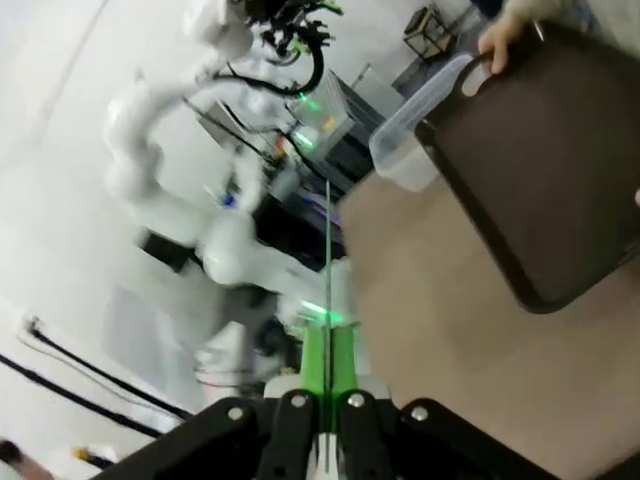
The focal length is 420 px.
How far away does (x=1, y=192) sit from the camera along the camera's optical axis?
207.3cm

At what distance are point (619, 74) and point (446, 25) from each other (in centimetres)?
279.6

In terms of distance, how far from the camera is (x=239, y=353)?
137.0 centimetres

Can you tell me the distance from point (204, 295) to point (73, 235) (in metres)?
1.225

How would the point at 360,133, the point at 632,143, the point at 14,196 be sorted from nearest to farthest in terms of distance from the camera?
the point at 632,143 → the point at 360,133 → the point at 14,196

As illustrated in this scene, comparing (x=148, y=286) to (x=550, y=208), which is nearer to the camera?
(x=550, y=208)

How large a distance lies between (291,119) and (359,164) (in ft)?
2.362

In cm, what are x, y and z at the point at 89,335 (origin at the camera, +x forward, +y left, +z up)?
(210.1, 133.5, -55.2)

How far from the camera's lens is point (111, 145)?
31.70 inches

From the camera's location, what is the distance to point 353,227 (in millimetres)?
1050

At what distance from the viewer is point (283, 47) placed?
673mm

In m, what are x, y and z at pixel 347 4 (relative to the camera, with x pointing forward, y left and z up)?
(2.542, -0.190, 1.630)

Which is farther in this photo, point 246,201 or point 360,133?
point 246,201

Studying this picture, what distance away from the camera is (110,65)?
2.390m

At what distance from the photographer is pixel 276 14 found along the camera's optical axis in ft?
2.126

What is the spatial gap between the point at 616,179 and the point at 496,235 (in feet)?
0.497

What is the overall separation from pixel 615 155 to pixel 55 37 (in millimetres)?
3083

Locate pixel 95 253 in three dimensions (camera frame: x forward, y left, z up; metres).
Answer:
(2.527, 1.525, -0.092)

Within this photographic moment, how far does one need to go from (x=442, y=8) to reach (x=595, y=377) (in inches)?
117.00

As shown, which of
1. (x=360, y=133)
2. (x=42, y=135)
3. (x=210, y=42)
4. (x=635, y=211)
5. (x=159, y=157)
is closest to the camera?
(x=635, y=211)

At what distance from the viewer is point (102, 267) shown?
250.8 centimetres

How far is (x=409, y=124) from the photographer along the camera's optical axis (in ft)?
3.191

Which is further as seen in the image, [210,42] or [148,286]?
[148,286]
